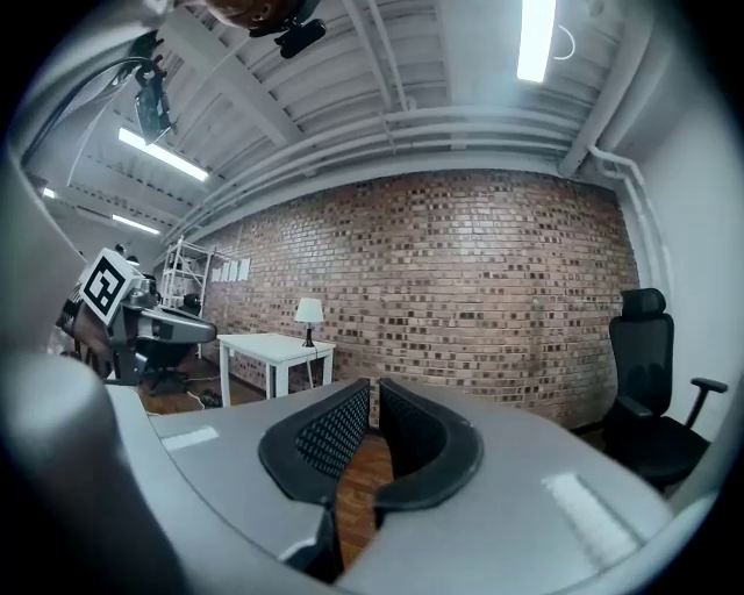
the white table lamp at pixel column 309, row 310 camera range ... 1.24 m
